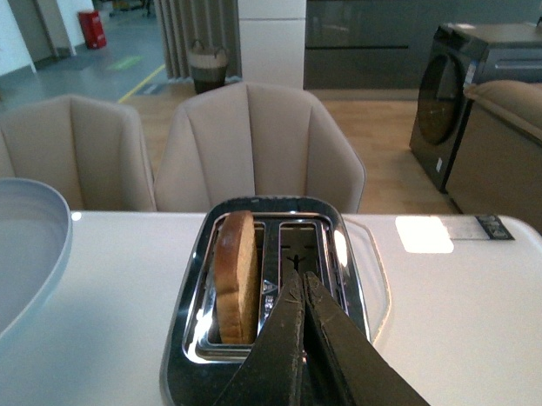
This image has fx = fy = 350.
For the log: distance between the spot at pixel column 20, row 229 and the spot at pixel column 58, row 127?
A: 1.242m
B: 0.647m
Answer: B: 0.647m
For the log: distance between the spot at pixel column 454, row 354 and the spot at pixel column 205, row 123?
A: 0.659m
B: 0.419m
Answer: A: 0.659m
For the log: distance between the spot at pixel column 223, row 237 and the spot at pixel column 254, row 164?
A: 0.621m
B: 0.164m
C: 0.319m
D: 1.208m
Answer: A: 0.621m
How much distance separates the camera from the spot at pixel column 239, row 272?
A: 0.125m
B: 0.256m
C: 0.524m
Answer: B: 0.256m
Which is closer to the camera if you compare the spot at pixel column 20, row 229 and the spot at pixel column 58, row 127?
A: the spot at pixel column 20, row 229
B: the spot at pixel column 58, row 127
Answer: A: the spot at pixel column 20, row 229
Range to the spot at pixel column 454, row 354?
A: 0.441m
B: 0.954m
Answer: A: 0.441m
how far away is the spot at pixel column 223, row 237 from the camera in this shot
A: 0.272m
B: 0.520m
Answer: A: 0.272m
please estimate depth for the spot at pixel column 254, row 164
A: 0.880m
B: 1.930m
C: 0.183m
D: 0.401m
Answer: A: 0.880m
